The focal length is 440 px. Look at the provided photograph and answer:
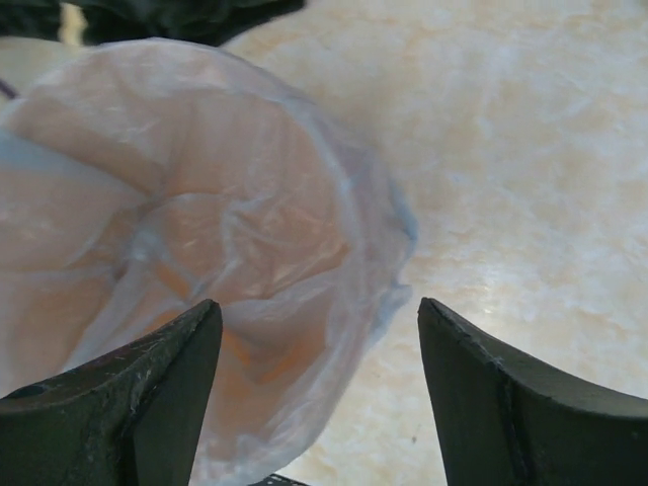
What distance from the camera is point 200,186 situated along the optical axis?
13.55 inches

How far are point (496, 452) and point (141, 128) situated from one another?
0.957ft

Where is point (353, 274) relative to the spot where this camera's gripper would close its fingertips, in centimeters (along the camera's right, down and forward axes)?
(1.6, -0.6, 6.5)

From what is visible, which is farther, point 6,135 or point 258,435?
point 6,135

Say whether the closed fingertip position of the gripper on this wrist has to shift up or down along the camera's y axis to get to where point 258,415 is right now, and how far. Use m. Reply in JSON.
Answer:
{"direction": "down", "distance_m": 0.071}

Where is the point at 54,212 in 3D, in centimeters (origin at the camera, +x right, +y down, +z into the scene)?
(-17.6, -2.0, 28.7)

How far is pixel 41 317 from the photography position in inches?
10.69

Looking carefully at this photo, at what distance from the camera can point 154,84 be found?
0.265 metres

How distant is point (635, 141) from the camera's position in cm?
40.4

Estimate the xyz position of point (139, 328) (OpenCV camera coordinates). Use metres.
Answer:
(-0.133, 0.062, 0.316)

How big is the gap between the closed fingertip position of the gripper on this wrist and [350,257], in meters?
0.067

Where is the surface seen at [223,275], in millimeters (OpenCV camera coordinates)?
(-77, 25, 337)

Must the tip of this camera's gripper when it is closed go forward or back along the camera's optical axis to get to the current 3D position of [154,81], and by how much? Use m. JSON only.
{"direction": "forward", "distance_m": 0.114}

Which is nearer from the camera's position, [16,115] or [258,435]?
[258,435]

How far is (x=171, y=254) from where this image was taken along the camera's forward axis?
0.346 meters

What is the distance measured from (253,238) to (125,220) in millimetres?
100

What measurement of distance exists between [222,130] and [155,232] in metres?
0.107

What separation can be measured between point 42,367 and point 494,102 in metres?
0.431

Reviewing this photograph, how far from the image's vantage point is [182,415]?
0.350 ft

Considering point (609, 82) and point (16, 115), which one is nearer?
point (16, 115)

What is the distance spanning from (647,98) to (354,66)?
0.279 metres

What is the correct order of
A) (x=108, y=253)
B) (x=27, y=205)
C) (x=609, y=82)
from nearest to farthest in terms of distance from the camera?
(x=27, y=205), (x=108, y=253), (x=609, y=82)

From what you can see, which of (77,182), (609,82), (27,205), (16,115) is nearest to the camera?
(16,115)

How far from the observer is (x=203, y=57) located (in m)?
0.235

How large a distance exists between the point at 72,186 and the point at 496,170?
365mm

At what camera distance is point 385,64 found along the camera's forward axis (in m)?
0.444

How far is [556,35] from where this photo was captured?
414 millimetres
